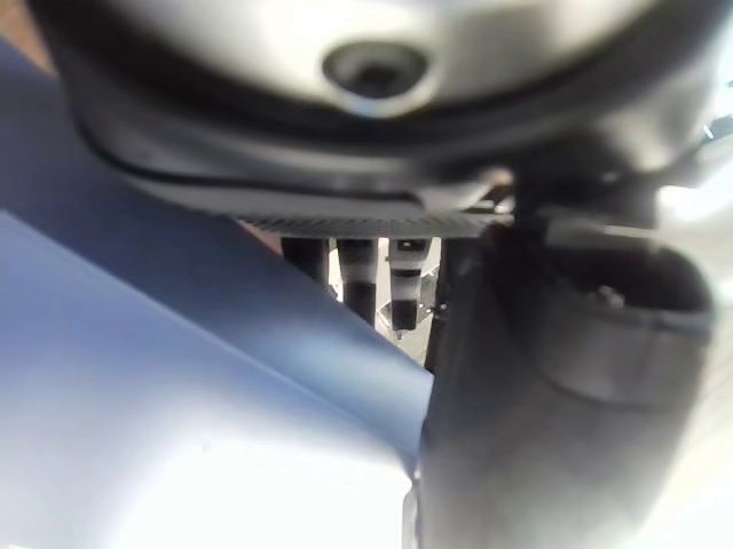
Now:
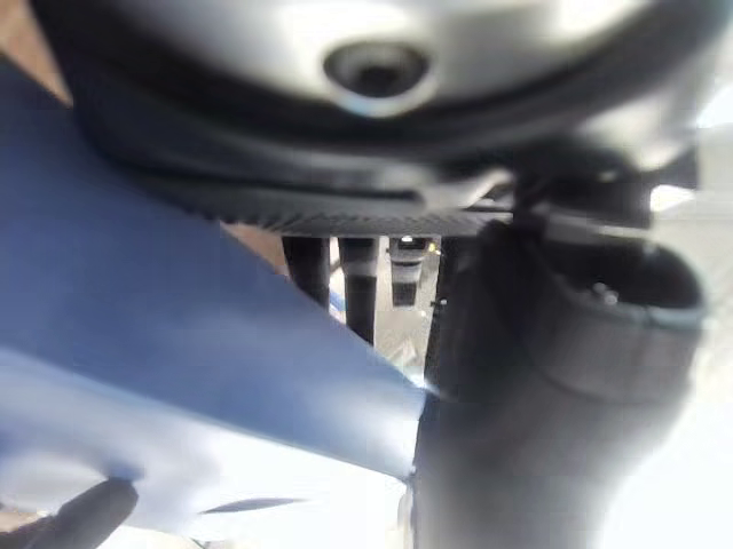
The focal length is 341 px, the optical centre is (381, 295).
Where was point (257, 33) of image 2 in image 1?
moved
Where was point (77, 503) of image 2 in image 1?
out of view
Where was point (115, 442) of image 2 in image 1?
out of view
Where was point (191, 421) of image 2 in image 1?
out of view
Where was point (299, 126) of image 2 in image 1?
on the gripper
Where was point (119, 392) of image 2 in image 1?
out of view
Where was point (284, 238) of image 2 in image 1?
on the gripper
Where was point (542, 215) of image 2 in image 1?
on the gripper
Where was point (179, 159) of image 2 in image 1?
on the gripper
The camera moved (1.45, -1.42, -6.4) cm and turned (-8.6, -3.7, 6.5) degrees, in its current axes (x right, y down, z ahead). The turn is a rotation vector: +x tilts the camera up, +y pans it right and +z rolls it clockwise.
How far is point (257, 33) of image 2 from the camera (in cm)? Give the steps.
In image 1: it moved, so can't triangulate
Estimated depth ~ 3.6 cm
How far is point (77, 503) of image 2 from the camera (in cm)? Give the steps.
In image 1: out of view, so can't triangulate
Estimated depth ~ 6.3 cm
